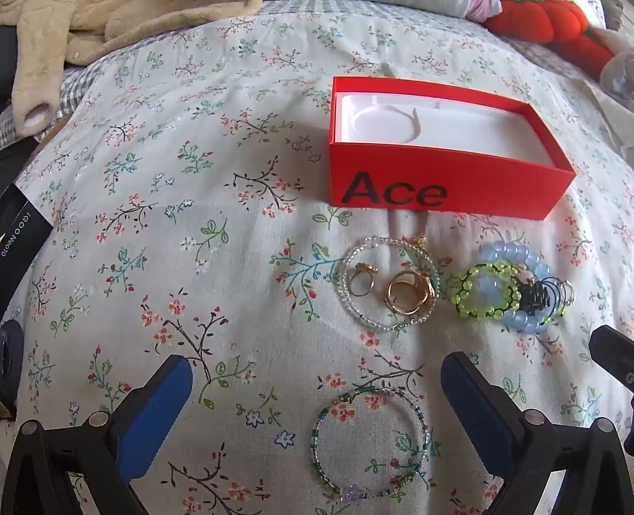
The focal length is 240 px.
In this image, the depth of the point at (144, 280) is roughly 17.3 cm.
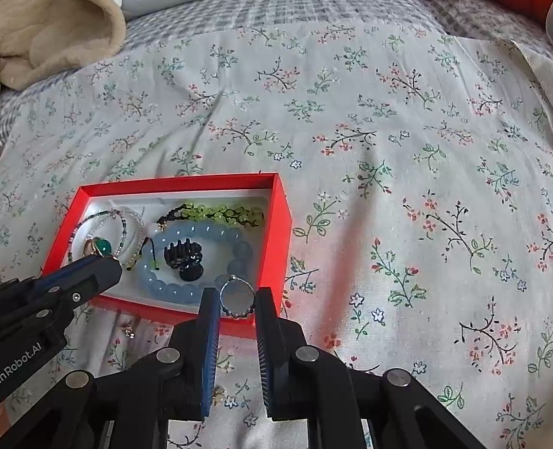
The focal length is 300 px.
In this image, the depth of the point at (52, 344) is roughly 9.6 cm.
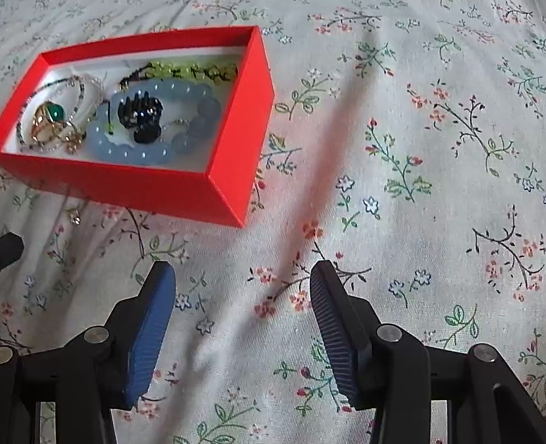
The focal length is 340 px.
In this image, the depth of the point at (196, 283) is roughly 17.2 cm.
